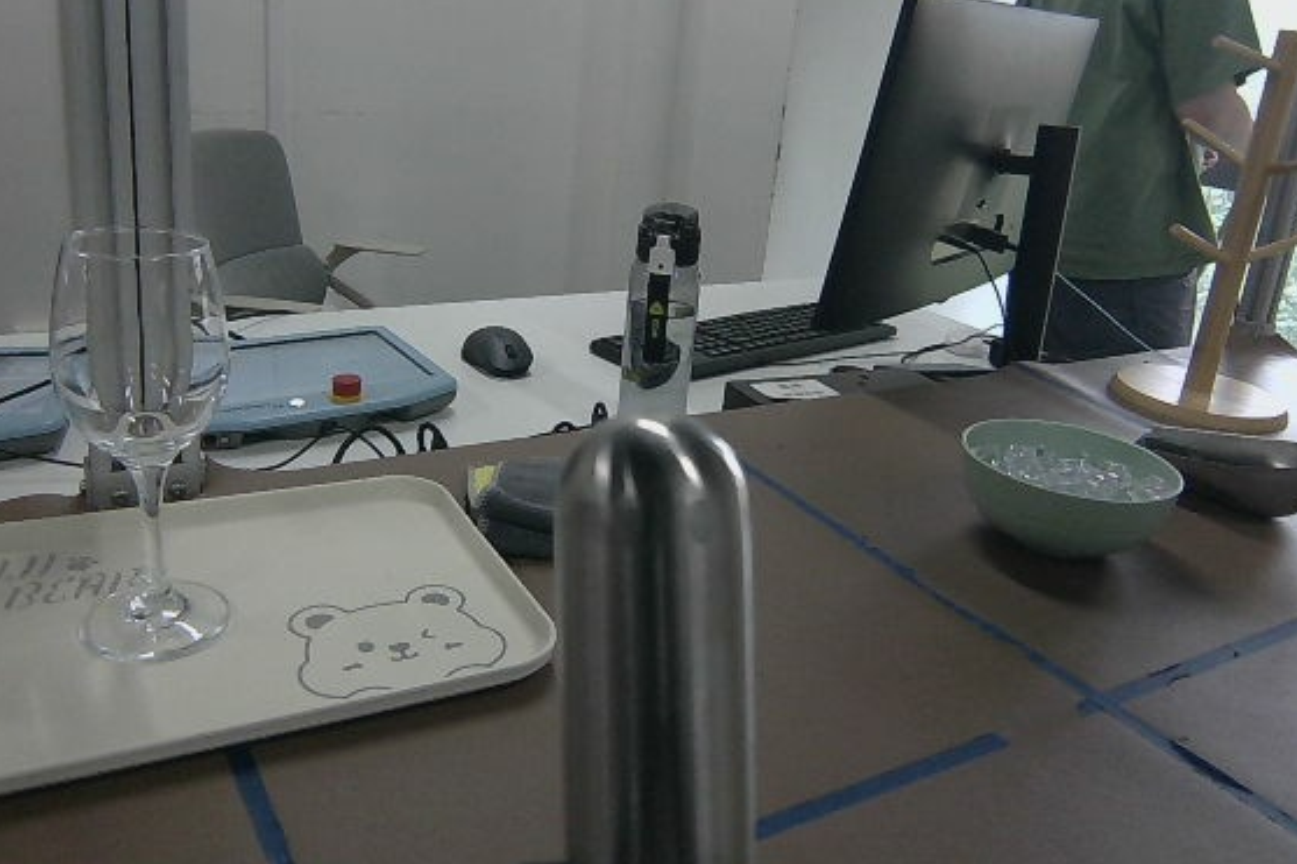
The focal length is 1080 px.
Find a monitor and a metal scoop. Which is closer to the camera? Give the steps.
Monitor: at (958, 199), depth ≈ 113.2 cm
Metal scoop: at (1267, 478), depth ≈ 74.8 cm
Compare the depths: 74.8 < 113.2
Closer: metal scoop
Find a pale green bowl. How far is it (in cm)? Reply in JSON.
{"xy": [1065, 525], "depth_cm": 65.8}
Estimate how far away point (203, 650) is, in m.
0.52
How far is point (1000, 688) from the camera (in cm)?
54.8
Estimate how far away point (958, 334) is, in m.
1.52
